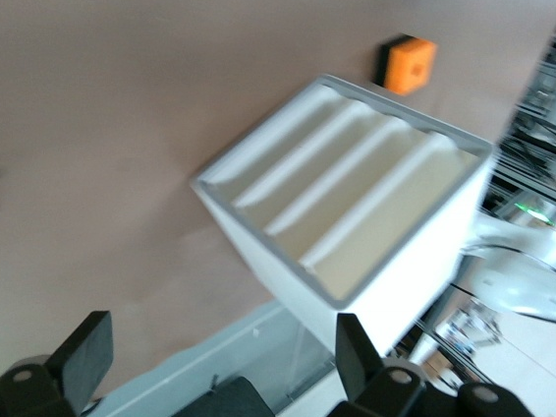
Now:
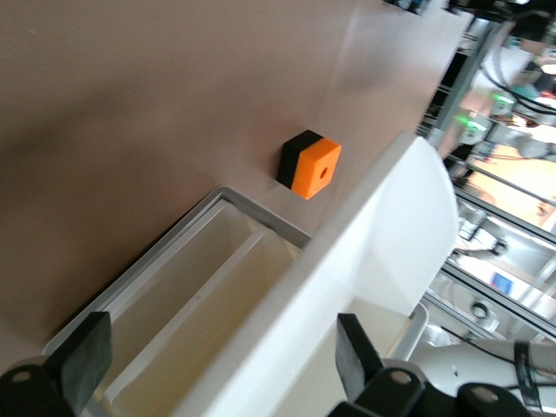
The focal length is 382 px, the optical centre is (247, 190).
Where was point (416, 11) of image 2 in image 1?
out of view
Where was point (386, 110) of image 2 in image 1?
[496, 25]
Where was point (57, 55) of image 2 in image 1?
out of view
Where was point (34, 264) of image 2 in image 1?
[191, 108]
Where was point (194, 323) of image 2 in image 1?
[299, 168]
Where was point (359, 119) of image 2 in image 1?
[460, 31]
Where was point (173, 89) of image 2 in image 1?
out of view
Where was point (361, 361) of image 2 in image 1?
on the gripper
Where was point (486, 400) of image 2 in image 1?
on the gripper
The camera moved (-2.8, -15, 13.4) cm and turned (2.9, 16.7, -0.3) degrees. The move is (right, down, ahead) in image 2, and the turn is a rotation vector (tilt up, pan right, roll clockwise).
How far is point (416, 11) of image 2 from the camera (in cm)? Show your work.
In image 1: out of view, so can't triangulate
Depth by eye ≈ 65.4 cm
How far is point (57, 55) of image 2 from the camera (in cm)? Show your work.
In image 1: out of view, so can't triangulate
Depth by eye ≈ 26.0 cm
